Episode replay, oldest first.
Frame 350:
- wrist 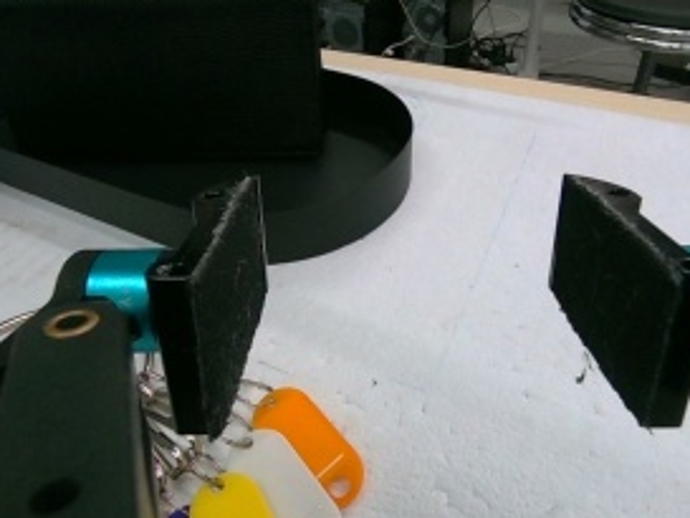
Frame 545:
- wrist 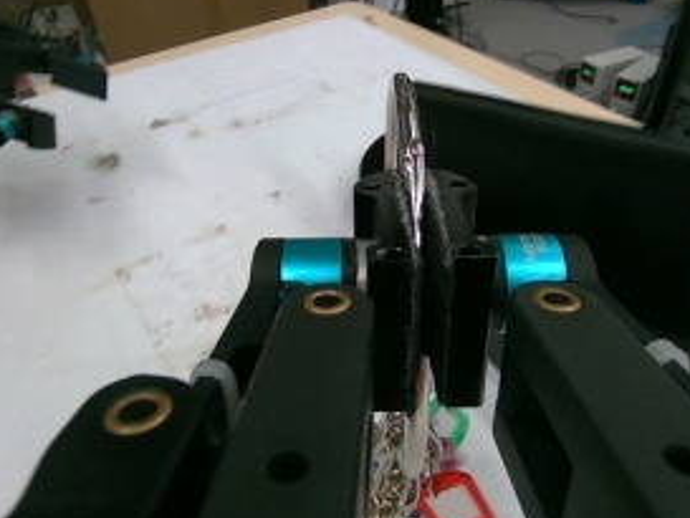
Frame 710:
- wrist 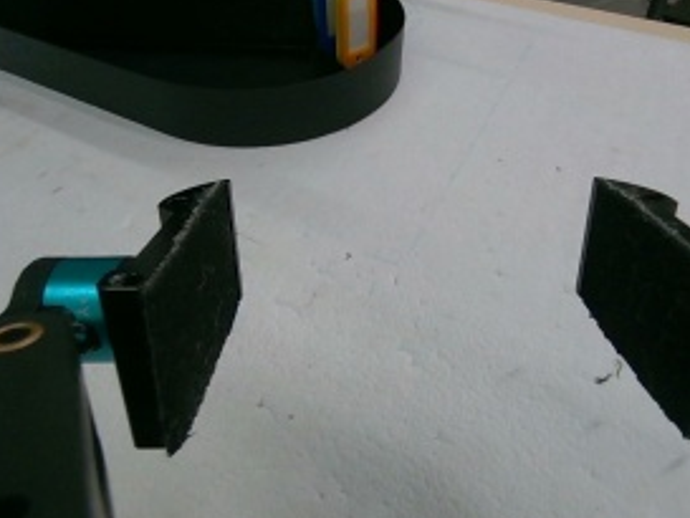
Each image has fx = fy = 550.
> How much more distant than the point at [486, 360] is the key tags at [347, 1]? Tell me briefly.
Something like 87 mm.
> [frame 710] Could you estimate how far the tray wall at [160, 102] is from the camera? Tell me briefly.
About 248 mm from the camera.
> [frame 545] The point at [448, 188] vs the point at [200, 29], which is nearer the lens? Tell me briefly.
The nearer one is the point at [448, 188].
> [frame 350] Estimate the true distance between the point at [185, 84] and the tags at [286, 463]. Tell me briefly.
That's roughly 216 mm.
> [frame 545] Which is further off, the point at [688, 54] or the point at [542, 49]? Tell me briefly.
I think the point at [542, 49].
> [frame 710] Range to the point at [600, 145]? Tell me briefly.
The point at [600, 145] sits about 253 mm away.
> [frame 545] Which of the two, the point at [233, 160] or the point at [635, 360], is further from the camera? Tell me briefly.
The point at [233, 160] is further away.
